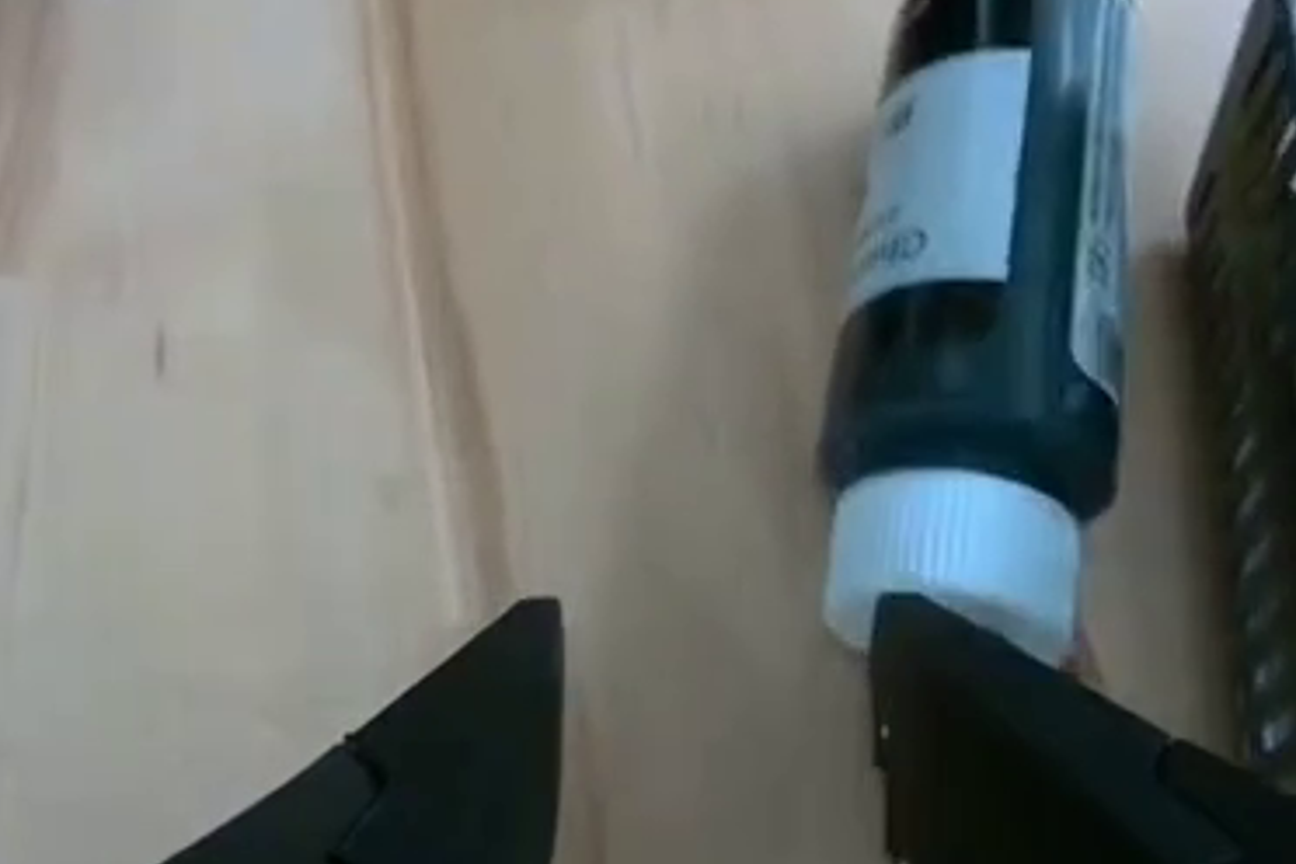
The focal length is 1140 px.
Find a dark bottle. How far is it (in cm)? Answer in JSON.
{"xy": [987, 235], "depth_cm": 13.2}
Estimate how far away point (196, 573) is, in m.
0.146
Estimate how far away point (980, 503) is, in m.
0.122
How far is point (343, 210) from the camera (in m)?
0.173
